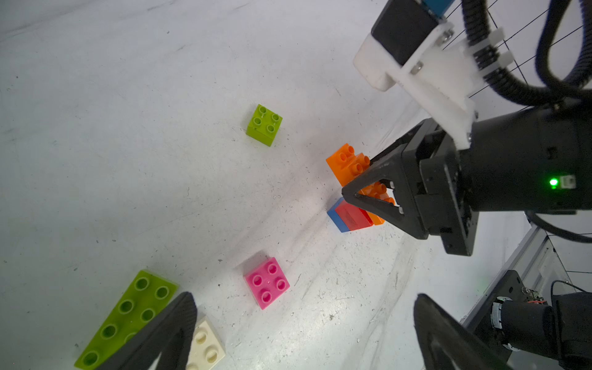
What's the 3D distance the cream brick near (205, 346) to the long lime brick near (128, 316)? 6.0 centimeters
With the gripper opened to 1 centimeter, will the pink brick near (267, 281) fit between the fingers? no
